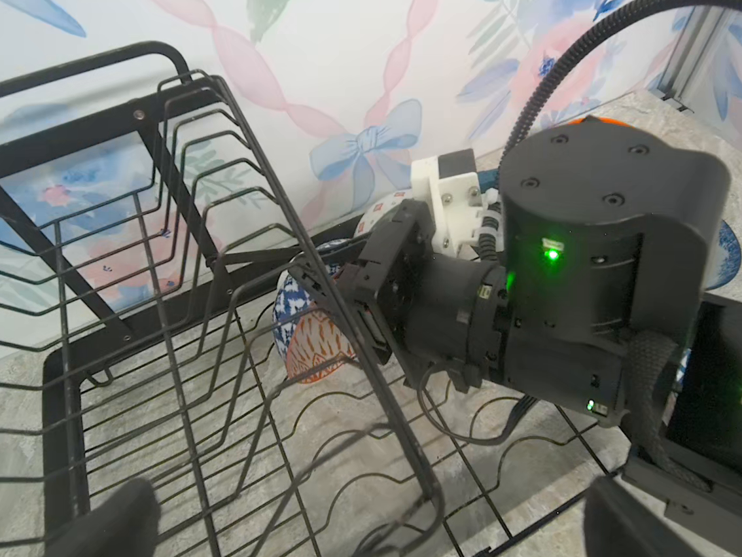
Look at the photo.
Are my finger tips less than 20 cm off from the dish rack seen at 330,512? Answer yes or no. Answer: No.
